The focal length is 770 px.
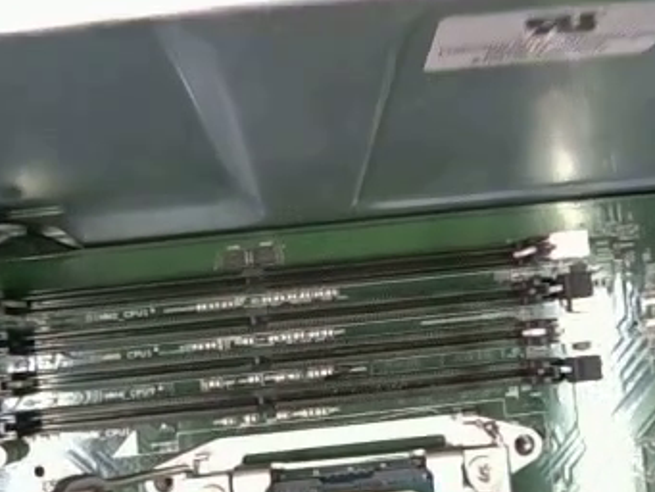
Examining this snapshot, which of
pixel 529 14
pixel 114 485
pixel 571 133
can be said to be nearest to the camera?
pixel 529 14

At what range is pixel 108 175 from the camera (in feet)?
0.489

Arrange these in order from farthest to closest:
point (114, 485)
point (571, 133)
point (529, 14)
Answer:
point (114, 485) → point (571, 133) → point (529, 14)

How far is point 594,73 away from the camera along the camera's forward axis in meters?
0.110

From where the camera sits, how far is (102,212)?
0.183 meters

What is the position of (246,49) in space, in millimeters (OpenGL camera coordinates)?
(-10, 23, -93)

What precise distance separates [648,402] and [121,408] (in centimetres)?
13.8

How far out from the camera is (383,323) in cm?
19.7

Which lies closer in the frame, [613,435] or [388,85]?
[388,85]

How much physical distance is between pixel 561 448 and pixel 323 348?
0.068 metres

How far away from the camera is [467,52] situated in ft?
0.322

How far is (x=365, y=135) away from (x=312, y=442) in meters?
0.093

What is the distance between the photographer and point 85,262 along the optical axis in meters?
0.199

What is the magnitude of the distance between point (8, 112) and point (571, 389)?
0.496 feet

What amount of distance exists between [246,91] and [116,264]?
0.341 ft

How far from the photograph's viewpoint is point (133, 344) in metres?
0.196

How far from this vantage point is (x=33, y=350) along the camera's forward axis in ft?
0.634

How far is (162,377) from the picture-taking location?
0.640 feet

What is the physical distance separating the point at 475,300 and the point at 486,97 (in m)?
0.091

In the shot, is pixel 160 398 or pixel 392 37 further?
pixel 160 398

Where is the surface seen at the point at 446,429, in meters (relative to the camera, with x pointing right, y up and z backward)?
(0.031, -0.047, -0.193)

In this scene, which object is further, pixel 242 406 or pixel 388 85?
pixel 242 406

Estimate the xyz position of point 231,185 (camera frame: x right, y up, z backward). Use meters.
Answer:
(-0.020, 0.012, -0.163)
